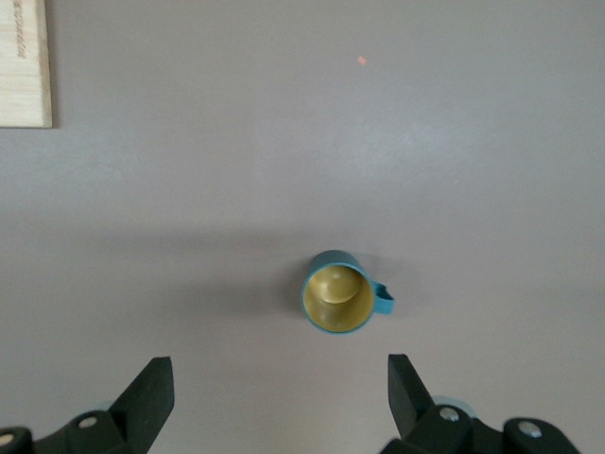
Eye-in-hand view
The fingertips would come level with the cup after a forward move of 12.6 inches.
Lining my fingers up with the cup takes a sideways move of 2.5 inches to the right.
